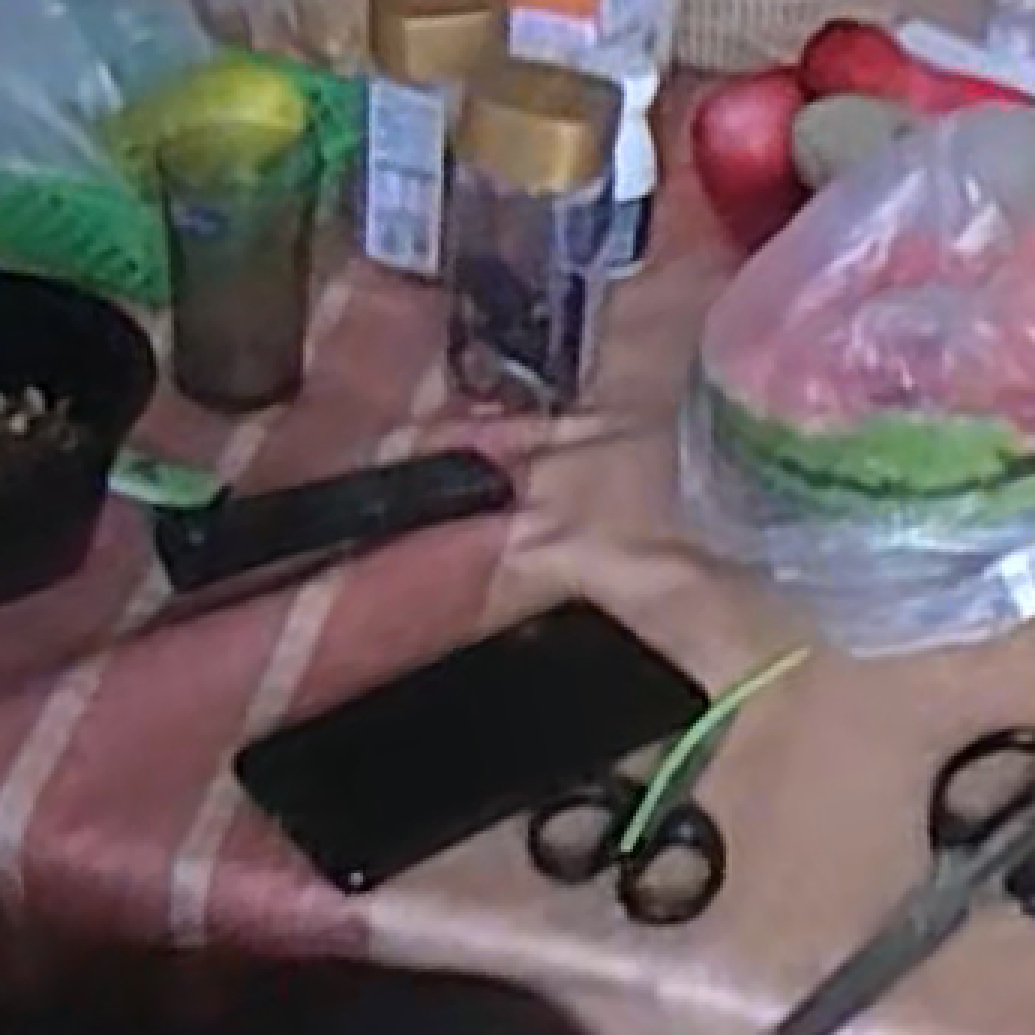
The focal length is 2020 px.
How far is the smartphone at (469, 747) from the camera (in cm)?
71.9
